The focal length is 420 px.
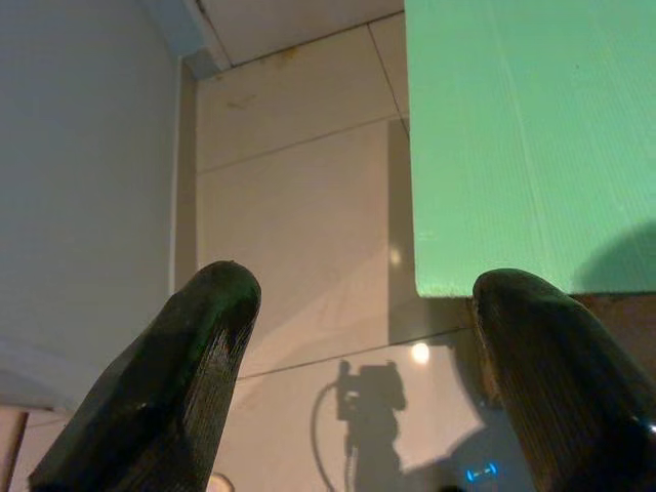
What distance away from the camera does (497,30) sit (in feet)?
1.172

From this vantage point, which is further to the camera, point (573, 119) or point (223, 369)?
point (573, 119)

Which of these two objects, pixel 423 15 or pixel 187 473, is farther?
pixel 423 15

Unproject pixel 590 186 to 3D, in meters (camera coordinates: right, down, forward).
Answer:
(0.170, -0.040, 0.269)

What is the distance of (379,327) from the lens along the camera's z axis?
77.1 cm

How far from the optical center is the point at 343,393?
2.410ft

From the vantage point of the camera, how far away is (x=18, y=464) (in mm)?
814

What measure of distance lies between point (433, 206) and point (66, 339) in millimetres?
507

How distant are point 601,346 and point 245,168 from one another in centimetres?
96.0

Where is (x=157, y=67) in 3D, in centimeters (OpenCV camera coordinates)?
(-39.2, -41.0, 93.7)

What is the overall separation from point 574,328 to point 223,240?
0.881m

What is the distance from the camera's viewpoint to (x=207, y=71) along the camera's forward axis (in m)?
1.120

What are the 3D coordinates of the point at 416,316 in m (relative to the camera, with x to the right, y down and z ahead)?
(0.159, 0.126, 0.766)

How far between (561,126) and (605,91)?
0.144 feet

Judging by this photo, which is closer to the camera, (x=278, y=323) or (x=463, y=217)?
(x=463, y=217)

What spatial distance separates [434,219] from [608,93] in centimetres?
15.9

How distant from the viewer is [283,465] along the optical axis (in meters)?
0.702

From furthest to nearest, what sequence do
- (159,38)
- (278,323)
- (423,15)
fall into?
(159,38)
(278,323)
(423,15)

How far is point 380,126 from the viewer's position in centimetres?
92.7

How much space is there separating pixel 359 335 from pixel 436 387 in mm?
161

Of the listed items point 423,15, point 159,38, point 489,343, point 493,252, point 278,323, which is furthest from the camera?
point 159,38

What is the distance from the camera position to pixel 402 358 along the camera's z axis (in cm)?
74.2

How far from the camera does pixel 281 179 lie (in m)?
0.933
